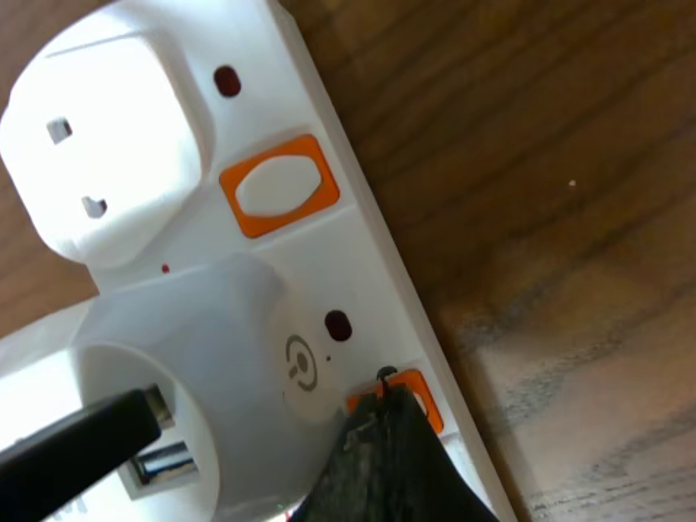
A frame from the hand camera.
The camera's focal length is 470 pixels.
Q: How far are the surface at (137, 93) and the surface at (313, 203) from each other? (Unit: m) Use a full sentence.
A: The surface at (137, 93) and the surface at (313, 203) sit about 0.043 m from each other.
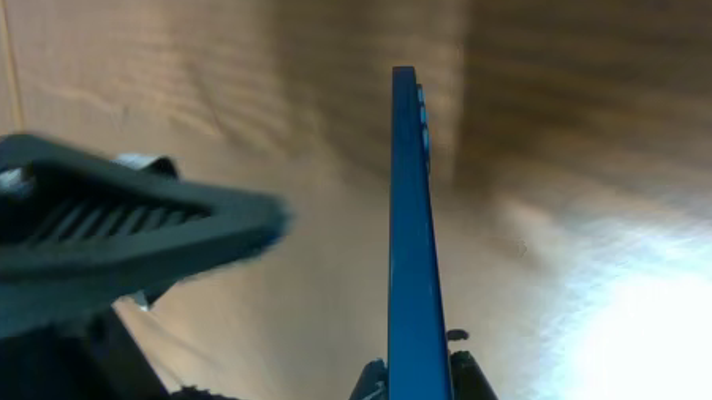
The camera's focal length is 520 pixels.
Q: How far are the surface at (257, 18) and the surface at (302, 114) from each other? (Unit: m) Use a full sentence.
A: The surface at (257, 18) and the surface at (302, 114) sit about 0.064 m from each other.
